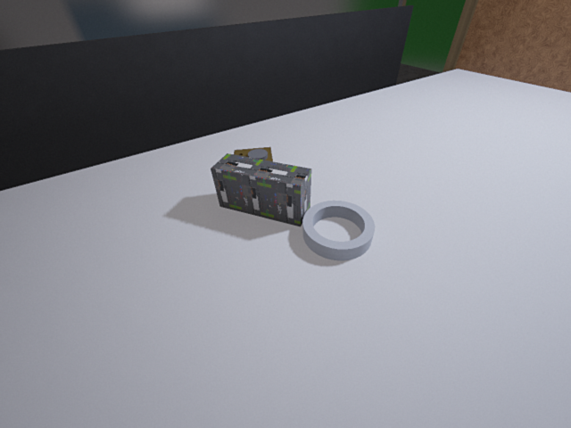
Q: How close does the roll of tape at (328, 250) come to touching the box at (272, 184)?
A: About 0.5 centimetres.
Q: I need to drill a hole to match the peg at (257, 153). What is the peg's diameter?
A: About 4.0 centimetres.
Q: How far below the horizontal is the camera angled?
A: About 41°.
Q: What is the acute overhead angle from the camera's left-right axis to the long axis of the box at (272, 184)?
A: About 22°.
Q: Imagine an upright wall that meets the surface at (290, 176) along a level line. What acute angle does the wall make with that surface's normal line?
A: About 0°.
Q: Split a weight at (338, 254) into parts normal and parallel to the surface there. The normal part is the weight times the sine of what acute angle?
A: About 0°.
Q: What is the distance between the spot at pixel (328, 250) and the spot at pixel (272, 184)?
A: About 12.2 centimetres.
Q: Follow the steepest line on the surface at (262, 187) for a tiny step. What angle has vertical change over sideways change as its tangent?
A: About 90°.
